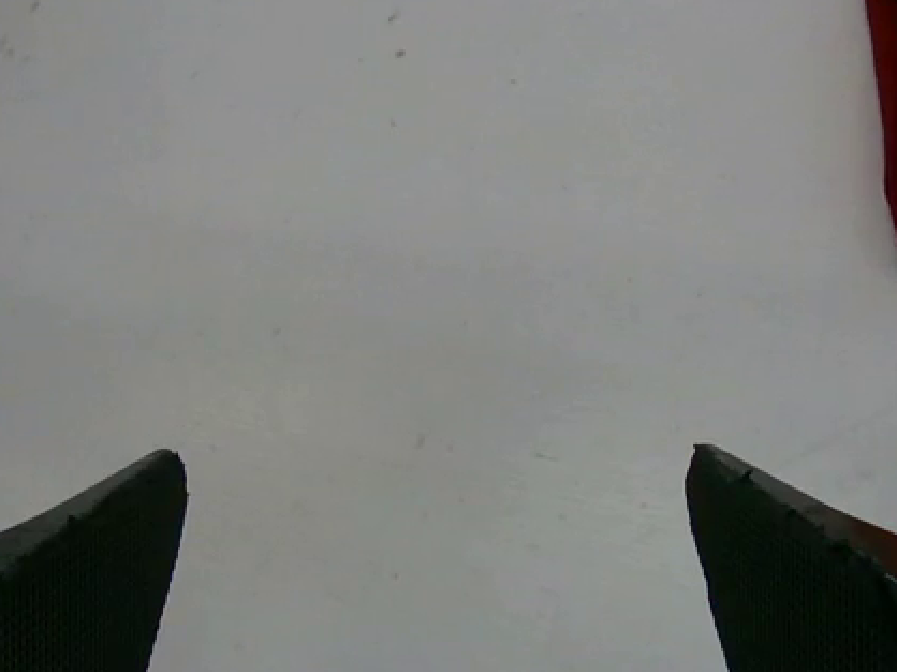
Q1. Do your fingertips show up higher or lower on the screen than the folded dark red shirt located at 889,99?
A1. lower

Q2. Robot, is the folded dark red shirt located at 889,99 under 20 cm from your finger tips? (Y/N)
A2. N

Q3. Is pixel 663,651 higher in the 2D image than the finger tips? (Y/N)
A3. N

